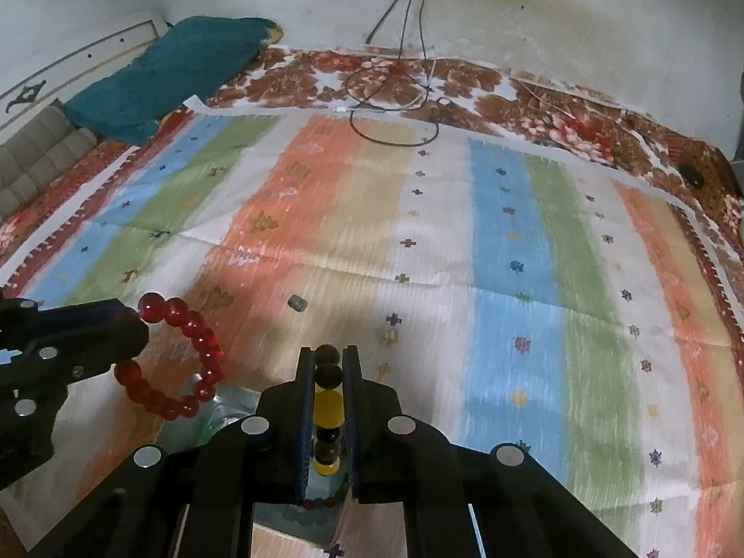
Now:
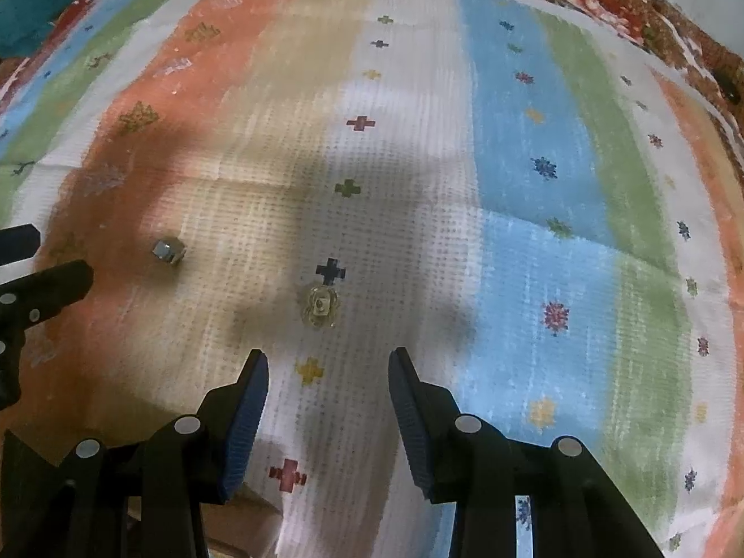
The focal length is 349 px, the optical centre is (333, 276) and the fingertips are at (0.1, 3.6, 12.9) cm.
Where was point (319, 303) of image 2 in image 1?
[389, 334]
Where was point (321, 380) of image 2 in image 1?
[389, 375]
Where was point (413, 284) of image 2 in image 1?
[438, 328]
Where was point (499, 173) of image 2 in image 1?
[487, 271]
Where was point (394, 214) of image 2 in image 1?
[427, 291]
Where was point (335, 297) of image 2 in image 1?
[396, 332]
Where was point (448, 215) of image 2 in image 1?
[457, 292]
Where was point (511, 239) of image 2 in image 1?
[492, 304]
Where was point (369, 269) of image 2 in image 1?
[414, 320]
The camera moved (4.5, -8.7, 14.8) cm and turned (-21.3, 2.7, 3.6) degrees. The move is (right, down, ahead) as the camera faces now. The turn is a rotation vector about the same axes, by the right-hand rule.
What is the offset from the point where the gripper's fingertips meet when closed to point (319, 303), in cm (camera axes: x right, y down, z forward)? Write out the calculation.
Same point in image 1: (389, 334)
Lens distortion: small
Corrected for the turn = (389, 334) rotated by (21.3, -2.7, -3.6) degrees = (372, 200)
Parallax in y = 200 - 303 = -103 px
Pixels from centre = 200 - 276 = -76 px
Depth = (focal length × move down - pixels from centre × move ahead) / parallax = (349 × (-8.7) - (-76) × 14.8) / (-103) = (-3036.3 - (-1124.8)) / (-103) = -1911.5 / (-103) = 18.6 cm
Right of the camera = (x - centre x) × depth / focal length = (319 - 333) × 18.6 / 349 = -0.7 cm
Down from the camera = (y - centre y) × depth / focal length = (303 - 276) × 18.6 / 349 = 1.4 cm
Offset = (right, down, depth) - fingertips = (-0.7, 1.4, 18.6) - (0.1, 3.6, 12.9) = (-0.8, -2.2, 5.7) cm
Between the fingers? no
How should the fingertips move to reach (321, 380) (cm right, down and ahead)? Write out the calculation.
Same point in image 1: (389, 375)
Lens distortion: small
Corrected for the turn = (389, 375) rotated by (21.3, -2.7, -3.6) degrees = (372, 239)
Parallax in y = 239 - 380 = -141 px
Pixels from centre = 239 - 276 = -37 px
Depth = (focal length × move down - pixels from centre × move ahead) / parallax = (349 × (-8.7) - (-37) × 14.8) / (-141) = (-3036.3 - (-547.6)) / (-141) = -2488.7 / (-141) = 17.7 cm
Right of the camera = (x - centre x) × depth / focal length = (321 - 333) × 17.7 / 349 = -0.6 cm
Down from the camera = (y - centre y) × depth / focal length = (380 - 276) × 17.7 / 349 = 5.3 cm
Offset = (right, down, depth) - fingertips = (-0.6, 5.3, 17.7) - (0.1, 3.6, 12.9) = (-0.7, 1.7, 4.8) cm
Between the fingers? no
